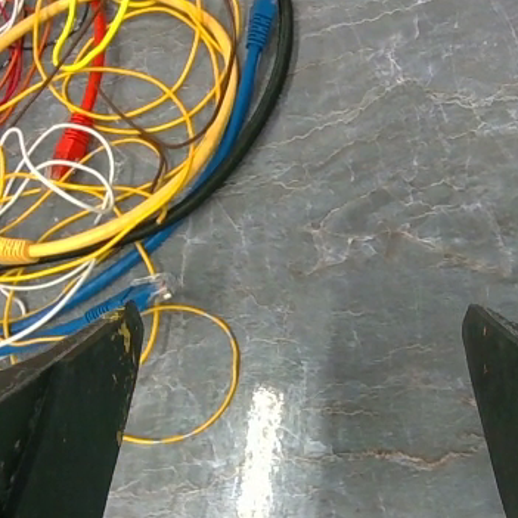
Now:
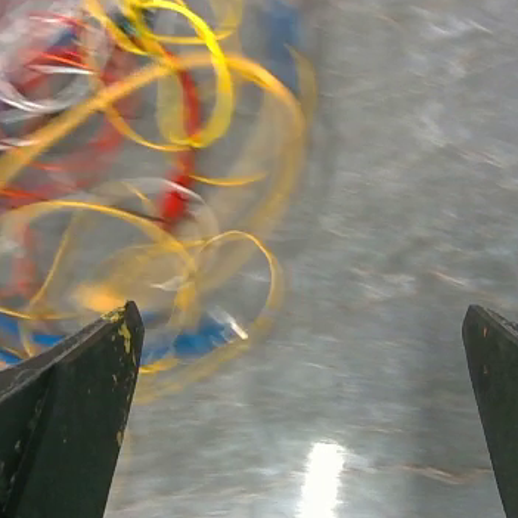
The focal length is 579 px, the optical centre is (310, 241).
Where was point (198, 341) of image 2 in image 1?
hidden
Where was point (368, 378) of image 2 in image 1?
[326, 354]
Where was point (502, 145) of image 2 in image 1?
[472, 83]
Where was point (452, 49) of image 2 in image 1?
out of view
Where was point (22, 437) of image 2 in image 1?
on the gripper
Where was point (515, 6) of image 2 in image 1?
out of view
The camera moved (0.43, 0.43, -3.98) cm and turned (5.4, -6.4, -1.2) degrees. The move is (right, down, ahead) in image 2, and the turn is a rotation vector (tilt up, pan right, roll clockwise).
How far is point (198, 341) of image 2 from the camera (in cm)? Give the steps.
Same point in image 1: hidden, so can't triangulate
Estimated depth ≈ 30.2 cm
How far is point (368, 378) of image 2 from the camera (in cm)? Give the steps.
Same point in image 1: (326, 354)
Lens distortion: small
With the camera's turn undone = (326, 354) rotated by (-5.4, 6.4, 1.2) degrees = (389, 414)
Disparity in y = 414 - 378 = 36 px
Pixels from centre = 414 - 241 = 173 px
Depth = (focal length × move down - pixels from centre × move ahead) / disparity = (579 × 0.43 - 173 × (-3.98)) / 36 = (248.97 - (-688.54)) / 36 = 937.51 / 36 = 26.0 cm
